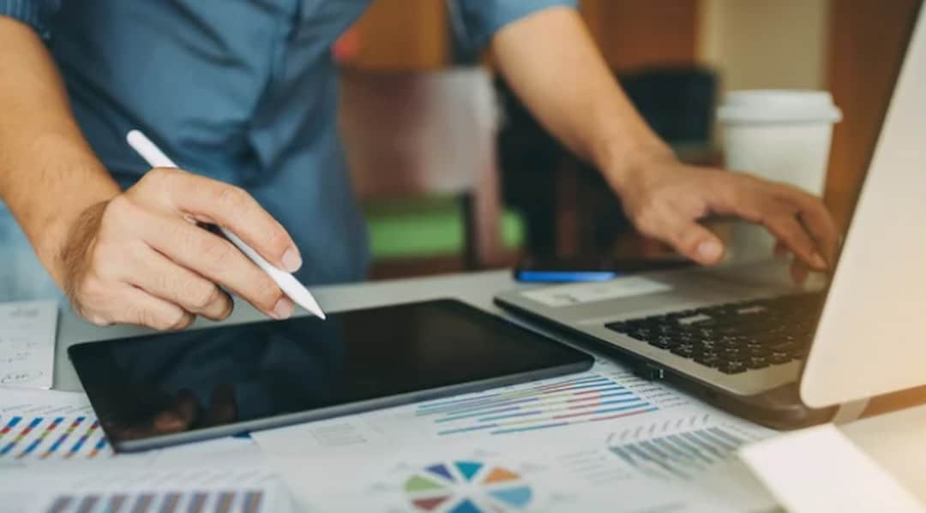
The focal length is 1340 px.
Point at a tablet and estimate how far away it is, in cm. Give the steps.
Pixel: (304, 370)
Edge pixels: (90, 392), (586, 354)
Apparent size = sqrt((586 - 90)**2 + (392 - 354)**2) = 497 px
Physical size ~ 26.3 cm
Depth = focal length * physical size / apparent size = 1340 * 26.3 / 497 = 70.9 cm
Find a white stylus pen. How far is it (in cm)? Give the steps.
Pixel: (245, 248)
Edge pixels: (129, 132), (323, 317)
Apparent size = sqrt((323 - 129)**2 + (317 - 132)**2) = 268 px
Physical size ~ 14.3 cm
Depth = focal length * physical size / apparent size = 1340 * 14.3 / 268 = 71.5 cm
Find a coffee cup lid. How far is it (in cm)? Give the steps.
Pixel: (778, 107)
Edge pixels: (718, 109), (838, 107)
Apparent size = sqrt((838 - 718)**2 + (109 - 107)**2) = 120 px
Physical size ~ 8.8 cm
Depth = focal length * physical size / apparent size = 1340 * 8.8 / 120 = 98.3 cm
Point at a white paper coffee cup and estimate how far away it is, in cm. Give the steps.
Pixel: (775, 149)
Edge pixels: (745, 259), (791, 92)
Apparent size = sqrt((791 - 745)**2 + (259 - 92)**2) = 173 px
Physical size ~ 12.9 cm
Depth = focal length * physical size / apparent size = 1340 * 12.9 / 173 = 99.9 cm
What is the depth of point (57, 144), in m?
0.782
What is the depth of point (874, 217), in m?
0.575
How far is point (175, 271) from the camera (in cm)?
70.9
